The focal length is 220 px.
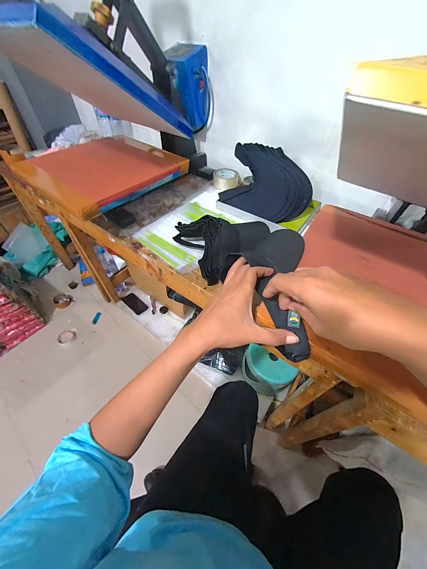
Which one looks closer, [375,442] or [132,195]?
[132,195]

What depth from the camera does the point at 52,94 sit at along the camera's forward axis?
1118mm

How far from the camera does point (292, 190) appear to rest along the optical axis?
2.185 ft

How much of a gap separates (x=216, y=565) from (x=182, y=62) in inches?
43.26

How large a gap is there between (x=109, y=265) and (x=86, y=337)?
1.473 ft

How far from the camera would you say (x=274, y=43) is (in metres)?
0.586

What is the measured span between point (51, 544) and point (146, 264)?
22.74 inches

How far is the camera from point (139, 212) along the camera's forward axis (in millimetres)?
741

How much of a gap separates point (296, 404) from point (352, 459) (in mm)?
363

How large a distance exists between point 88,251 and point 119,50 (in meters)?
0.798

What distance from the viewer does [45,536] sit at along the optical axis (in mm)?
207

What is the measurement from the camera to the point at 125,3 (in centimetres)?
49.3

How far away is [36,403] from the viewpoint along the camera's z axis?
3.392ft

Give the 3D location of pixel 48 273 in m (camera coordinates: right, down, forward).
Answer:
(-1.158, -0.077, 1.527)

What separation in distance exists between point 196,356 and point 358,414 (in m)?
0.389

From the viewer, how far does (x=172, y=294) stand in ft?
3.367

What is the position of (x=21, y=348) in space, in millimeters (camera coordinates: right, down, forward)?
(-1021, 339, 1161)

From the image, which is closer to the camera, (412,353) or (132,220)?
(412,353)

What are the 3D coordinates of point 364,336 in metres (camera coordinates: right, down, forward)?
(0.141, 0.049, 0.203)

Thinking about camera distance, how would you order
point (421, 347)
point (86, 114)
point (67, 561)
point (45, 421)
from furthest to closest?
point (86, 114) > point (45, 421) > point (67, 561) > point (421, 347)

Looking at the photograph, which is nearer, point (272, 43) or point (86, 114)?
point (272, 43)

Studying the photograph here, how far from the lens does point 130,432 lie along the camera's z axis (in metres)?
0.325

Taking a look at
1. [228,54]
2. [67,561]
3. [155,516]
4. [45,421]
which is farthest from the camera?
[45,421]
